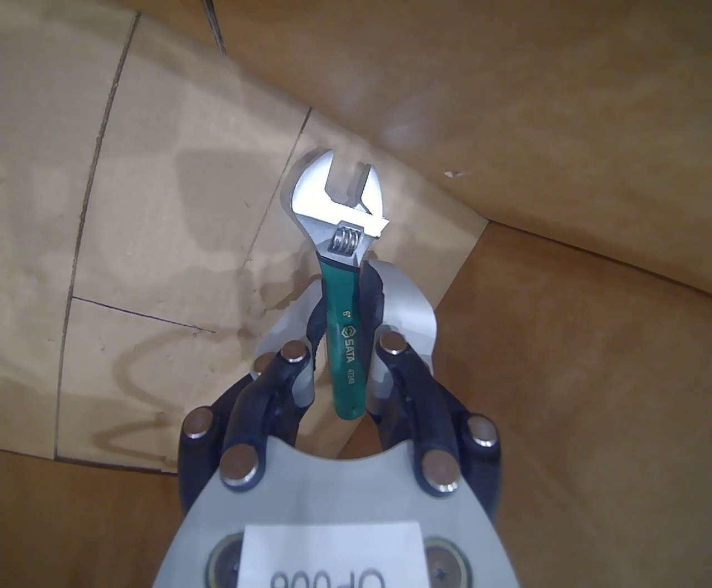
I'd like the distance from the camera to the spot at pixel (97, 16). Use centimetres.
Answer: 7.3 centimetres.
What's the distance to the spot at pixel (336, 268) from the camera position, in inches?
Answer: 5.0 inches.
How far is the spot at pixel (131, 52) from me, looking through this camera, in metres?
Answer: 0.080 metres.
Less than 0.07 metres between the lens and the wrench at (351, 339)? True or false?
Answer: False.
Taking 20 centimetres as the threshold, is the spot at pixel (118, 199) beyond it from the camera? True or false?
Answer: False.
